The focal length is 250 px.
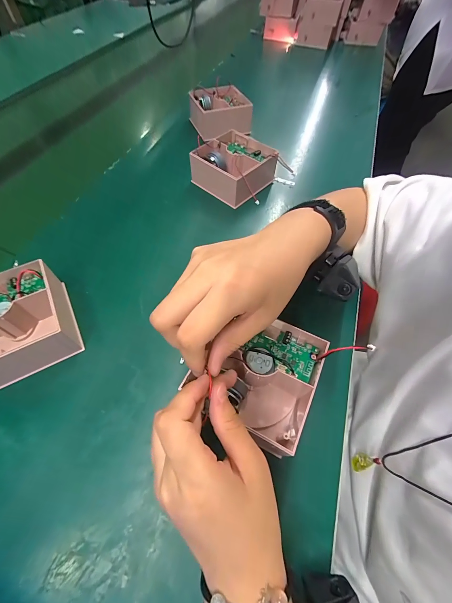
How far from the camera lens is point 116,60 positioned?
1023 millimetres

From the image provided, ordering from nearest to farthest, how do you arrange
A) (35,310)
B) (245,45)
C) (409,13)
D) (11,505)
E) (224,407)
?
(224,407)
(11,505)
(35,310)
(245,45)
(409,13)

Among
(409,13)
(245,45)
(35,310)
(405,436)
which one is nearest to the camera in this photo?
(405,436)

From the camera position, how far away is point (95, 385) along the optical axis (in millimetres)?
248

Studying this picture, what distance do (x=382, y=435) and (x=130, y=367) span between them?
0.893 ft

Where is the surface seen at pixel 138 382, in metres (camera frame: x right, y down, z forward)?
(-0.089, 0.081, 0.250)

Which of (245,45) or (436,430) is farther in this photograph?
(245,45)

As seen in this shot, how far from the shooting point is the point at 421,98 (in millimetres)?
773

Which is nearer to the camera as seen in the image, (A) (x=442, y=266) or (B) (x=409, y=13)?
(A) (x=442, y=266)

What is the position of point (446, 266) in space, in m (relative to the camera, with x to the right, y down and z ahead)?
(0.190, -0.030, 0.227)

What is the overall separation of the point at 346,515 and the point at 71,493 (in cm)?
30.0

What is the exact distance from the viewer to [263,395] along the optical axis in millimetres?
246

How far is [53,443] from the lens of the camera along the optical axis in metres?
0.221

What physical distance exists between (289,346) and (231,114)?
45.8cm

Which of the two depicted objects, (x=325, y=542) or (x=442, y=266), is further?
(x=442, y=266)

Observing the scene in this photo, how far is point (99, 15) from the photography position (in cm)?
107.7

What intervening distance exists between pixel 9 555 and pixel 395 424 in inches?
13.56

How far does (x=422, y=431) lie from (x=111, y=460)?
0.882 ft

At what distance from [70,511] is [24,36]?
1365mm

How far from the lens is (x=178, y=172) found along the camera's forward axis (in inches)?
25.18

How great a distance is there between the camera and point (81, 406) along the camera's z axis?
23.7 centimetres

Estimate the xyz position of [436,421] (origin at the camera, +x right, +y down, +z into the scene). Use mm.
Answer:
(169, 97, 212)

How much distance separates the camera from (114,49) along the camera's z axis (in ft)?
3.047
